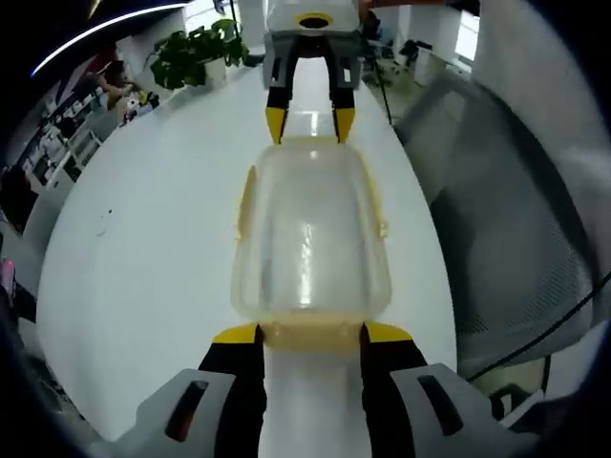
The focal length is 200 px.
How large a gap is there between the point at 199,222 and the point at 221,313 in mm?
130

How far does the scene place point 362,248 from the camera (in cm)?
19.9

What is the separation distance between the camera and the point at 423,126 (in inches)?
11.91

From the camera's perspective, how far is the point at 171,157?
0.338 meters

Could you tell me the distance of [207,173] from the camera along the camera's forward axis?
300 millimetres

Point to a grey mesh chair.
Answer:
(506,239)

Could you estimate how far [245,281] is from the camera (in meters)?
0.195

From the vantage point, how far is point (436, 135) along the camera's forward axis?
11.00 inches

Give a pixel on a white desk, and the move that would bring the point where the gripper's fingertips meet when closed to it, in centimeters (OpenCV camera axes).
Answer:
(143, 258), offset (-24.9, -0.8, 10.1)

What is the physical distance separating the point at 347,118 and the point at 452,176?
20.3cm

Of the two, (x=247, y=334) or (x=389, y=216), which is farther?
(x=389, y=216)

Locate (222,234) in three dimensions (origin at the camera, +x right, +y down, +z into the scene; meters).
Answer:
(-0.112, 0.005, 0.241)

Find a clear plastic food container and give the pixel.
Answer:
[311,239]

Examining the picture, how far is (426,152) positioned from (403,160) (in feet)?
0.202

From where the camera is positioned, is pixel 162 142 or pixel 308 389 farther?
pixel 162 142

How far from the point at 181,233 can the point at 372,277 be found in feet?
0.827

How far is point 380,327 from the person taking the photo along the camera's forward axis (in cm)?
9.8

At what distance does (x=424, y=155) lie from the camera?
31.1 centimetres

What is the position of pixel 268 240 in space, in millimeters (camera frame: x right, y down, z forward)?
(-43, 11, 206)

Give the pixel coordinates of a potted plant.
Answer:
[196, 52]

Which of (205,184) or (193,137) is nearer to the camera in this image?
(205,184)
